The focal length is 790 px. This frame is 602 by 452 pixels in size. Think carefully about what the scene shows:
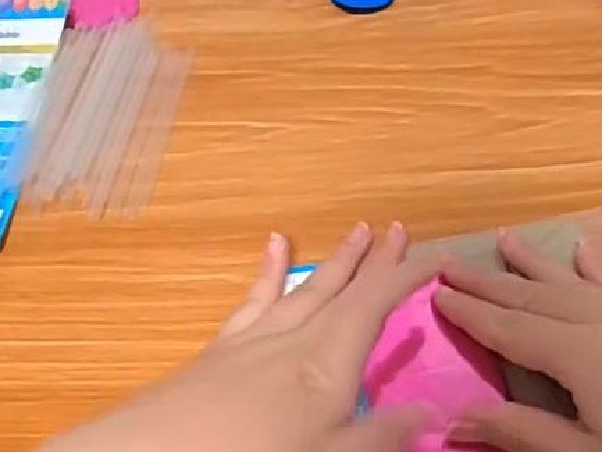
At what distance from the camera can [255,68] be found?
46.2cm

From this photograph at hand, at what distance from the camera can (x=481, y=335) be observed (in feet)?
1.111

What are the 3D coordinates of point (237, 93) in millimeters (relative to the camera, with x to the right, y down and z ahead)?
(-37, -76, 453)

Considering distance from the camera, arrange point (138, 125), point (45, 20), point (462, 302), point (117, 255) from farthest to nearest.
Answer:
1. point (45, 20)
2. point (138, 125)
3. point (117, 255)
4. point (462, 302)

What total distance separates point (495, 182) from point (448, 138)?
0.124 feet

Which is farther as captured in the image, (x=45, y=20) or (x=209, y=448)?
(x=45, y=20)

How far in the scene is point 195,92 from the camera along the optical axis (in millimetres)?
455

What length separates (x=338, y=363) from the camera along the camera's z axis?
314mm

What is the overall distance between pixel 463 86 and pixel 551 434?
8.36 inches

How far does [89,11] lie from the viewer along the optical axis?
1.636ft

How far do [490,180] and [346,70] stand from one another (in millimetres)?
112

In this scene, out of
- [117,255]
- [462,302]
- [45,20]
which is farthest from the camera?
[45,20]

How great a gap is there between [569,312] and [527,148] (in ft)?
0.393

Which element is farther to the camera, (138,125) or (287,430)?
(138,125)

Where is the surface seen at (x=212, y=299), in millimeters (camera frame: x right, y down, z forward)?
(-42, 35, 383)

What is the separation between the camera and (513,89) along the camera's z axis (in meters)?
0.442

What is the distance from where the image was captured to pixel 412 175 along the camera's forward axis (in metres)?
0.413

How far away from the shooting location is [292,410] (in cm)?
29.8

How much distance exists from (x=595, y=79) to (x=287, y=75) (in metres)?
0.178

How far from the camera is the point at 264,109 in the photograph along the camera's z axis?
17.53 inches

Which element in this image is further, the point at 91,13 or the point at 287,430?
the point at 91,13

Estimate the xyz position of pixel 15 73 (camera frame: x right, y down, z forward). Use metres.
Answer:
(-0.170, -0.092, 0.475)

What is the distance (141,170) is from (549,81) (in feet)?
0.770
